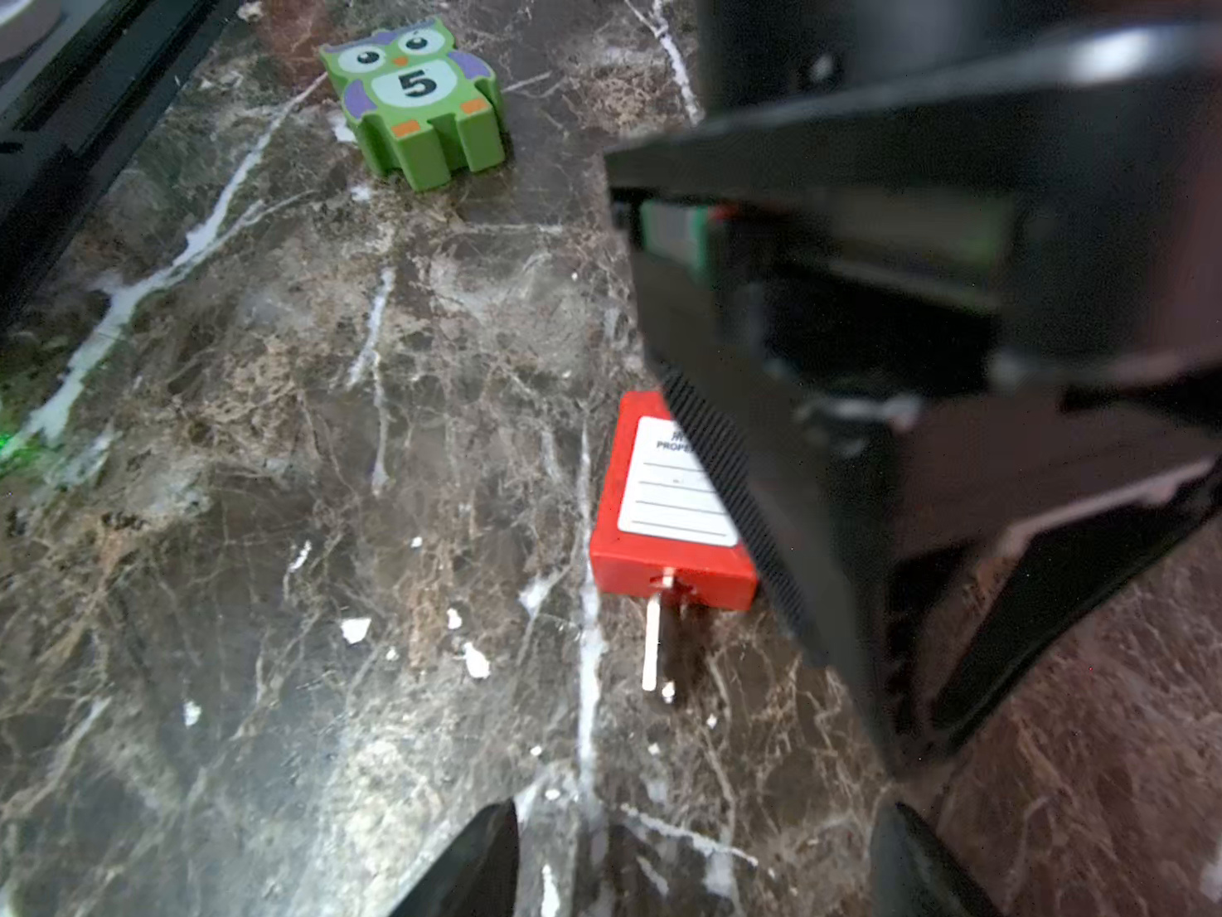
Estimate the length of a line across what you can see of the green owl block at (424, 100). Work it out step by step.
Physical span ≈ 5.4 cm
Edge pixels: (350, 127), (494, 75)
Span in pixels = √((494 - 350)² + (127 - 75)²) = 153 px
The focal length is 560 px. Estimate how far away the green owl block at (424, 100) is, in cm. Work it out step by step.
Depth = focal length · physical span / span in pixels = 560 · 5.4 / 153 = 19.8 cm
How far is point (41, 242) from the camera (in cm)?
19.0
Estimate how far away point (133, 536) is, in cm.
14.5
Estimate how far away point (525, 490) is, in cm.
15.4
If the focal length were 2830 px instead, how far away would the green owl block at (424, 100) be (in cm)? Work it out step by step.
Depth = focal length · physical span / span in pixels = 2830 · 5.4 / 153 = 99.9 cm
